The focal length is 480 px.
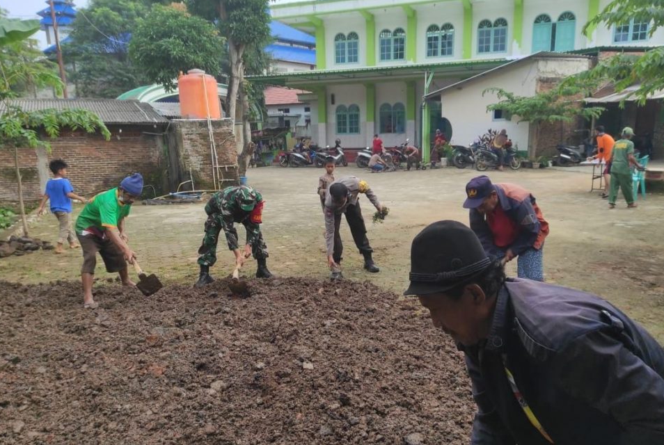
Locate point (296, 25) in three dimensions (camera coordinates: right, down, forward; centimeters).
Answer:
(-208, -1148, 2821)

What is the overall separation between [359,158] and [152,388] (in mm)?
18799

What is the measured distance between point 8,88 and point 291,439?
27.2 feet

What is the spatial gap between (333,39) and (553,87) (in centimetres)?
1388

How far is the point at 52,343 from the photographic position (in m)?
4.01

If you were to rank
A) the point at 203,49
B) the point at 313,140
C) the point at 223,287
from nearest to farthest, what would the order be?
1. the point at 223,287
2. the point at 203,49
3. the point at 313,140

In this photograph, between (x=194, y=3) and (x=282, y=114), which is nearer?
(x=194, y=3)

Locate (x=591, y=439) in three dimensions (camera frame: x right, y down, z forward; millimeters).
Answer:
(627, 523, 1145)

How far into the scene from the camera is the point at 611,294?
4919 millimetres

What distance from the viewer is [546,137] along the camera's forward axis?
18.6 metres

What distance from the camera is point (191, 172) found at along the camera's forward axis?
13847mm

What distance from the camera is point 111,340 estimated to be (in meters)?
4.01

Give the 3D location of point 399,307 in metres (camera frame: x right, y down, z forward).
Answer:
(0.65, 0.82, 4.60)

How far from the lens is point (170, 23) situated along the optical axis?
61.2 feet

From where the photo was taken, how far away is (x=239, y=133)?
65.3 feet

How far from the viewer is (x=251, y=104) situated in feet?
86.8

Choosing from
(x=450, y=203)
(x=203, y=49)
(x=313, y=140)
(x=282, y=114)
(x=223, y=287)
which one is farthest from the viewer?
(x=282, y=114)

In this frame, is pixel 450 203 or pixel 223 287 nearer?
pixel 223 287

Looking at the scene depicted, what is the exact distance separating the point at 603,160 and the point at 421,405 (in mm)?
10985

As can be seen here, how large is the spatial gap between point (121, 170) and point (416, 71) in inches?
512

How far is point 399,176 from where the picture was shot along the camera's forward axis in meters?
17.6

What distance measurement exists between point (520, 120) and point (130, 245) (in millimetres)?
15416
